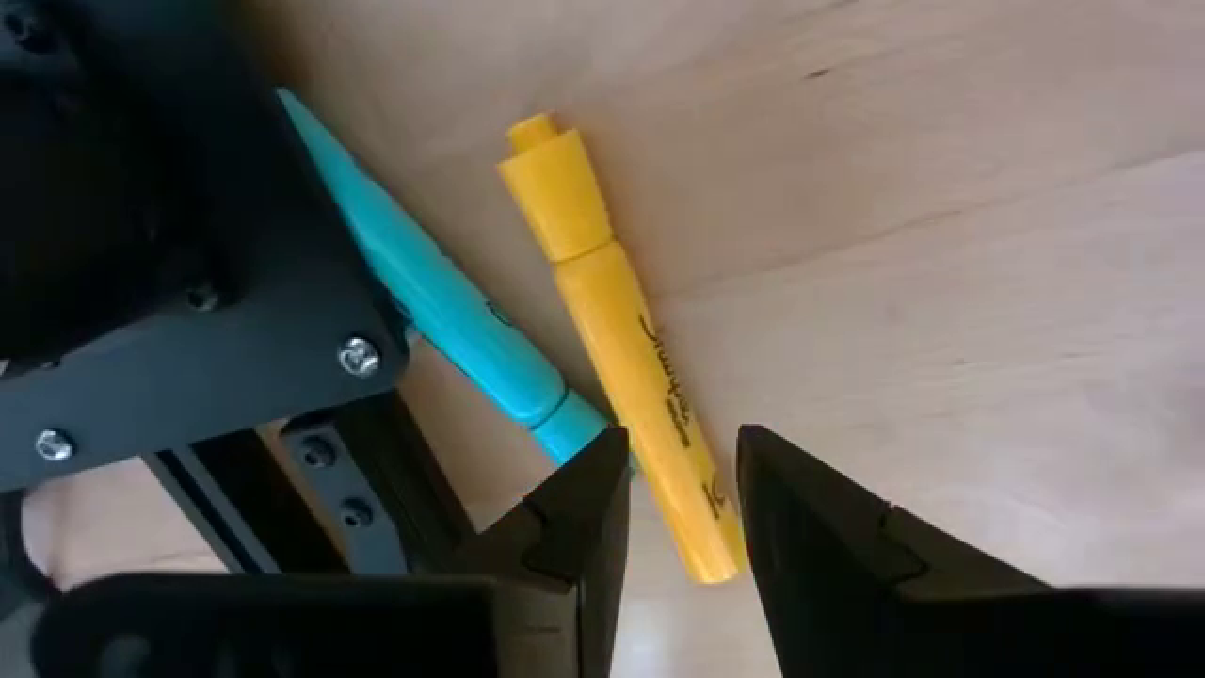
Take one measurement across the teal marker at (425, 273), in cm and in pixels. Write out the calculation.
Physical size ~ 1.6 cm
Edges: (396, 302), (444, 255)
Size in pixels = sqrt((444 - 396)**2 + (302 - 255)**2) = 67 px
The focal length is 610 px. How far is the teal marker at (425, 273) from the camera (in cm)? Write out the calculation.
Distance = focal length * physical size / size in pixels = 610 * 1.6 / 67 = 14.6 cm
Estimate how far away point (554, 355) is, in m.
0.17
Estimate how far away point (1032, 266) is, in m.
0.13
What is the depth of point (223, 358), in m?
0.15
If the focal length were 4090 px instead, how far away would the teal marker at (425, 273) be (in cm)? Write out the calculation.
Distance = focal length * physical size / size in pixels = 4090 * 1.6 / 67 = 97.7 cm
